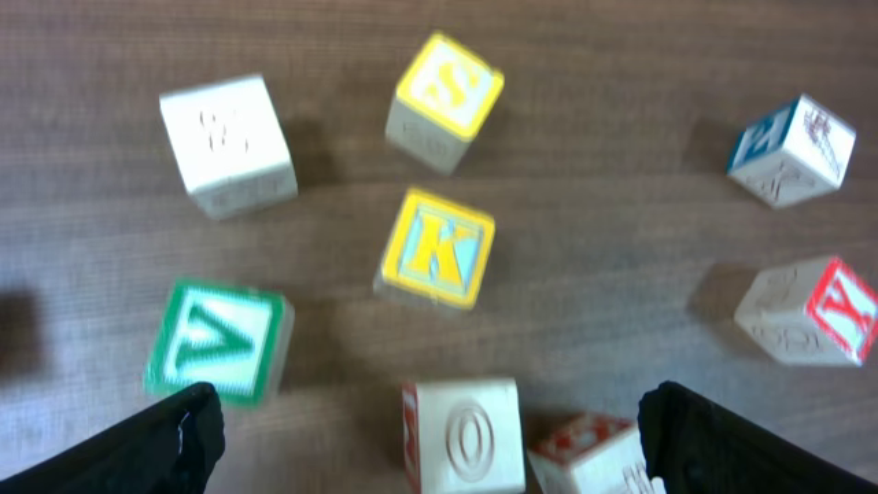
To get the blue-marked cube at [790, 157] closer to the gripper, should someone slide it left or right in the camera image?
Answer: left
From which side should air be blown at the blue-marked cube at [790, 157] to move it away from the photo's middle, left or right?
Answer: left
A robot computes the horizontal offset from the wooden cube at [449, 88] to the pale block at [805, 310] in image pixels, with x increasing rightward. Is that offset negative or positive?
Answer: positive
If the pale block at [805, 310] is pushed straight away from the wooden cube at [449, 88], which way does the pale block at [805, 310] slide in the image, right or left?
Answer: right
